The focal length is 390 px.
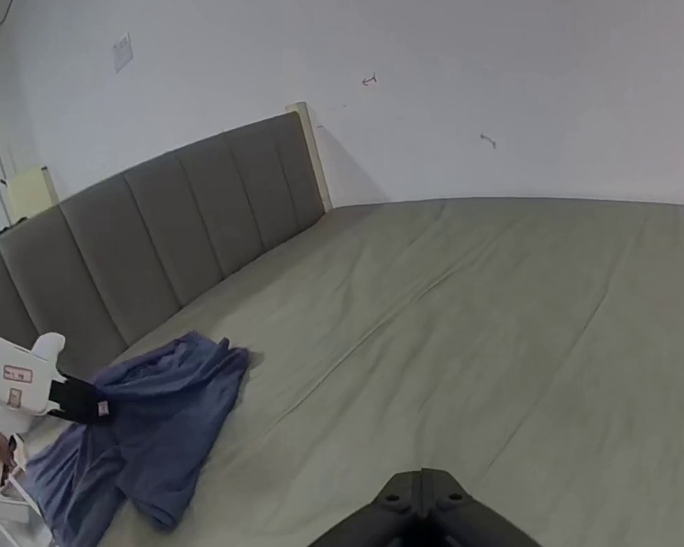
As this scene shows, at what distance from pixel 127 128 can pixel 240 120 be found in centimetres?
98.3

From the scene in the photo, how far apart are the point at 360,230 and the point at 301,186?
0.318 meters

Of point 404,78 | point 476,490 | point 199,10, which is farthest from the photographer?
point 199,10

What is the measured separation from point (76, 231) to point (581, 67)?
3.900 ft

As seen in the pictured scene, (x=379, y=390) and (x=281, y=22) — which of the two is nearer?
(x=379, y=390)

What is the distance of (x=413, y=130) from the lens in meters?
1.099

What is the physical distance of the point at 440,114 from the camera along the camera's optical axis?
1.026 meters

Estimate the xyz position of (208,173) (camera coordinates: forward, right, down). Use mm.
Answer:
(974, -351, -260)

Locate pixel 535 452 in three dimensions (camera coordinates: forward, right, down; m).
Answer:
(0.310, 0.178, 0.169)

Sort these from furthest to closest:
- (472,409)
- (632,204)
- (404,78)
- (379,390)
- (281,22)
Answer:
(281,22) → (404,78) → (632,204) → (379,390) → (472,409)

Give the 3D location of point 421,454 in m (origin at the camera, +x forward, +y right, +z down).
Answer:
(0.356, 0.075, 0.181)

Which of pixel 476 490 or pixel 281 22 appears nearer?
pixel 476 490

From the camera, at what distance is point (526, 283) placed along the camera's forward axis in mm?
586

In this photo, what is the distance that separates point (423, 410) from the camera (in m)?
0.407

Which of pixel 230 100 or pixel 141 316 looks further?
pixel 230 100

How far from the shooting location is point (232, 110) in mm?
1460

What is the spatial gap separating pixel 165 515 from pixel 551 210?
960 mm

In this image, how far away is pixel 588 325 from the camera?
447 millimetres

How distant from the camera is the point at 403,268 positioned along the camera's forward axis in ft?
2.477

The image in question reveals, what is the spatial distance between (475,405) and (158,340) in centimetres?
67.8

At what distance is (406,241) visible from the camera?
88.5 centimetres

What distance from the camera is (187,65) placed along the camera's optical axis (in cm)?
148.1

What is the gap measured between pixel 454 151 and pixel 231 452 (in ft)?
3.128
